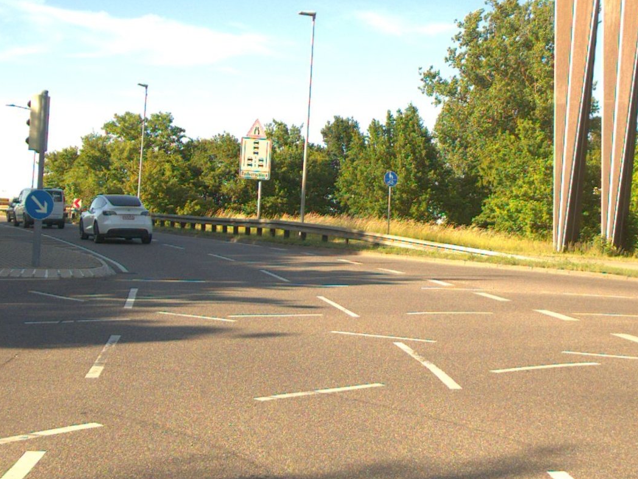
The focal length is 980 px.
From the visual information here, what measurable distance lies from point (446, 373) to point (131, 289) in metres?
9.21

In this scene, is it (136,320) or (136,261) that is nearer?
(136,320)

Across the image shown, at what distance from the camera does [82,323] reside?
1300cm

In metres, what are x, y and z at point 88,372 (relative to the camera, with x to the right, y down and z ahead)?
(-2.15, 1.18, 9.21)

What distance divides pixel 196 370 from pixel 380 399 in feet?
6.66

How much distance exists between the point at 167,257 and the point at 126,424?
67.3 ft

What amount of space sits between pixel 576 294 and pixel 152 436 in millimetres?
14755

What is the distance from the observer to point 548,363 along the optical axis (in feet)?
34.9

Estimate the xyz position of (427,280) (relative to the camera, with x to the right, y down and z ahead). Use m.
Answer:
(2.44, 0.88, 22.22)

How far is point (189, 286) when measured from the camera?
18737 mm

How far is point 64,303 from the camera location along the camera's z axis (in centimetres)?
1539

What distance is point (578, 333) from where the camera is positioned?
13.5m

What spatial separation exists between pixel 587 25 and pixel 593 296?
74.8ft

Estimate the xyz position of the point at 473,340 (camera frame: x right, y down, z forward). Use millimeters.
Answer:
(1969, 1226, 12507)

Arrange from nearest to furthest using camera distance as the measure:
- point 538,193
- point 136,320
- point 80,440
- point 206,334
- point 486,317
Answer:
point 80,440, point 206,334, point 136,320, point 486,317, point 538,193

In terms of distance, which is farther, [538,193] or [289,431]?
[538,193]

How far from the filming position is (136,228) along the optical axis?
33.4 metres

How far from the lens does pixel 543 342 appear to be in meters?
12.5

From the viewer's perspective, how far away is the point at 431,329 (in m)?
13.5

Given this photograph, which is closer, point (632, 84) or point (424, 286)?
point (424, 286)

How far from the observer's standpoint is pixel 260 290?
1857 centimetres

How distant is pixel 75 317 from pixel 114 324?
3.18 ft

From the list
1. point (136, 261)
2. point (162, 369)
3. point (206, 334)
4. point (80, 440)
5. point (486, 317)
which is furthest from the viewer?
point (136, 261)
